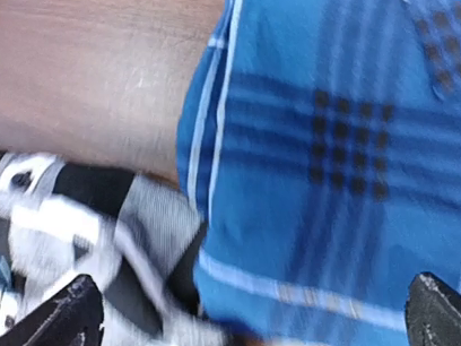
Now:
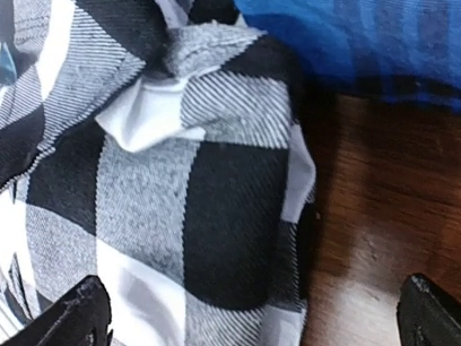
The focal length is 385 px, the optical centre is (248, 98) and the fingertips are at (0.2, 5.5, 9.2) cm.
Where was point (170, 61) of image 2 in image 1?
[163, 331]
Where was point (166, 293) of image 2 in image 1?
out of view
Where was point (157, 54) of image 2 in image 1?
[156, 329]
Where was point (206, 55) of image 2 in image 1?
[190, 339]
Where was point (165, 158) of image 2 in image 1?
out of view
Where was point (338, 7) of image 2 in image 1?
[270, 325]
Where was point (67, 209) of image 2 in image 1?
out of view
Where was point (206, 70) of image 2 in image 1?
out of view
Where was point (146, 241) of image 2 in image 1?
out of view
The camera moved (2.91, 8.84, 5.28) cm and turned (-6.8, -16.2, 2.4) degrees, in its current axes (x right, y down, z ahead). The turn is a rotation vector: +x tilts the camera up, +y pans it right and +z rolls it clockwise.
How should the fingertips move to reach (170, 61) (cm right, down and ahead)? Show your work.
Match in image 1: (163, 331)
Lens distortion: too large to triangulate
Depth: about 8.9 cm
Right of the camera = (x - centre x) * depth / focal length = (170 - 248) * 8.9 / 385 = -1.8 cm
Down from the camera = (y - centre y) * depth / focal length = (61 - 98) * 8.9 / 385 = -0.9 cm
Offset = (right, down, depth) - fingertips = (-1.8, -0.9, 8.9) - (0.2, 5.5, 9.2) = (-2.0, -6.4, -0.3) cm
Between the fingers? no
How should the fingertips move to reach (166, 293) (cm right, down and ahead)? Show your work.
Match in image 1: out of view, so can't triangulate
Depth: about 8.7 cm
Right of the camera: about -2.1 cm
Down from the camera: about 4.9 cm
Offset = (right, down, depth) - fingertips = (-2.1, 4.9, 8.7) - (0.2, 5.5, 9.2) = (-2.3, -0.6, -0.5) cm
Between the fingers? maybe
